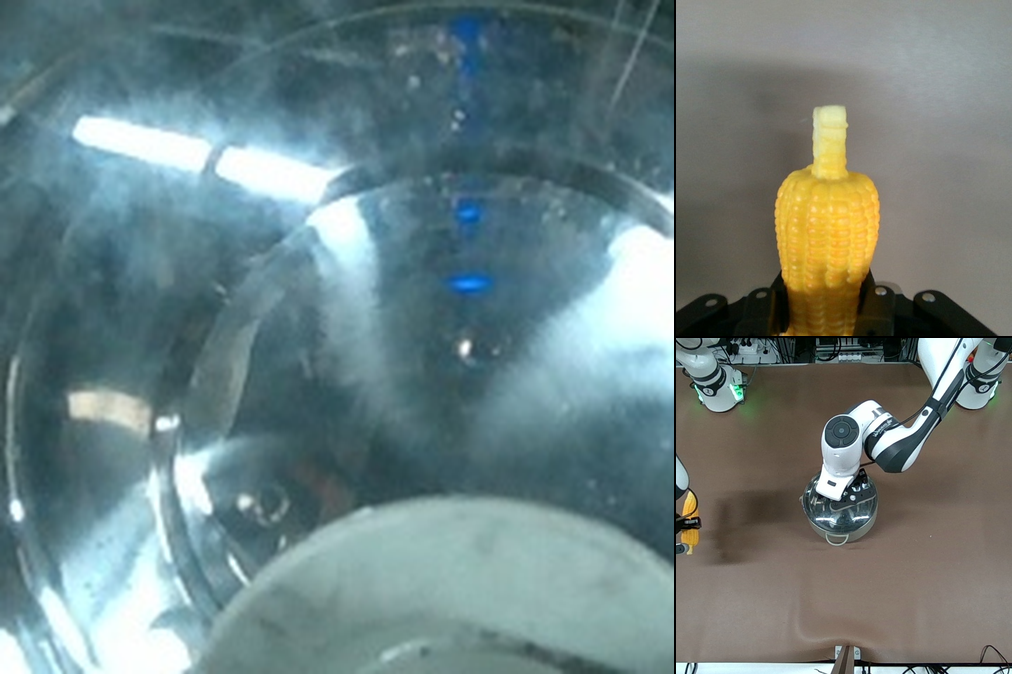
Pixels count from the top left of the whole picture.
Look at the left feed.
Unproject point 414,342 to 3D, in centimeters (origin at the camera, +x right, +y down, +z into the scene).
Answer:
(1.1, 0.1, 18.3)

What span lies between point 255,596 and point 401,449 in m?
0.042

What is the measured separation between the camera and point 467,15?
174mm

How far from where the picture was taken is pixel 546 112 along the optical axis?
175 mm

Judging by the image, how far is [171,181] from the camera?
0.620ft

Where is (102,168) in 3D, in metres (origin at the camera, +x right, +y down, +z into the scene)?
(-0.032, -0.023, 0.189)

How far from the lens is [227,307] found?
0.632 ft

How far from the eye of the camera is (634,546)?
144mm

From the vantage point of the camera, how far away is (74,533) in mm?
204

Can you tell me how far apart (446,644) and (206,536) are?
6.5 cm

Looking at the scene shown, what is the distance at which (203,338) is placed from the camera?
0.195m

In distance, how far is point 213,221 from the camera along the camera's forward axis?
189mm

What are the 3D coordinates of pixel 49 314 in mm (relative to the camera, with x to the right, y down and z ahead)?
(-40, -3, 197)

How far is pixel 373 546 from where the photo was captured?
0.146 metres
